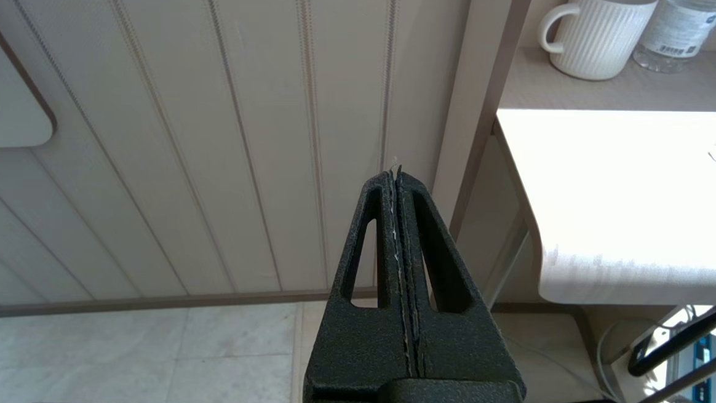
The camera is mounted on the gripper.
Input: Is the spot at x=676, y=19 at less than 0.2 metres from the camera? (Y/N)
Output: N
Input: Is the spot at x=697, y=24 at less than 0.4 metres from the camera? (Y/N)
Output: N
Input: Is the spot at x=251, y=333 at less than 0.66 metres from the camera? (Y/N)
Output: N
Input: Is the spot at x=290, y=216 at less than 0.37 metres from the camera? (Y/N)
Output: N
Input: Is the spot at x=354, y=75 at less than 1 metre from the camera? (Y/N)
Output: Y
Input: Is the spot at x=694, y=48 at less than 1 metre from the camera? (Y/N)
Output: Y
